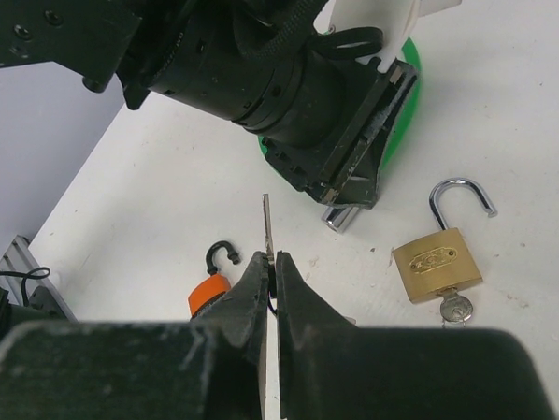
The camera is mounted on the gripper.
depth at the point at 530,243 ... 23.3 centimeters
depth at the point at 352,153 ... 22.7 centimeters
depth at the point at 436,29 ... 35.9 centimeters
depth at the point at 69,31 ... 12.9 centimeters
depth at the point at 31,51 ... 13.4 centimeters
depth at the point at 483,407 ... 3.0 centimeters
